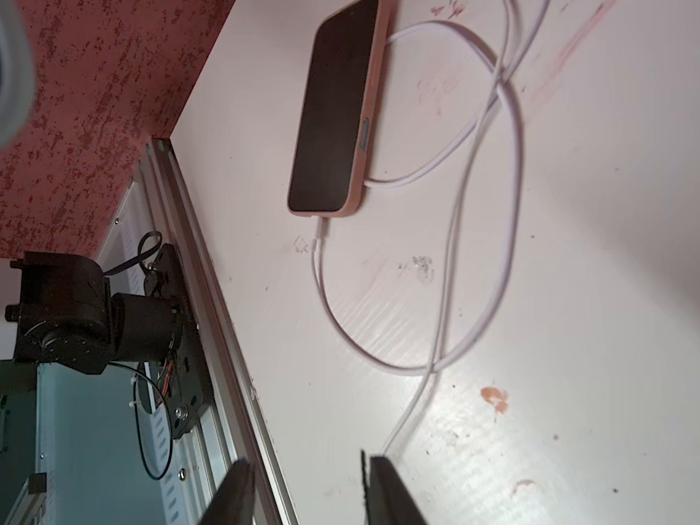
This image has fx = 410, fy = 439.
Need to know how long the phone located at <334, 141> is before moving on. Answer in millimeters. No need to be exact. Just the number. 149
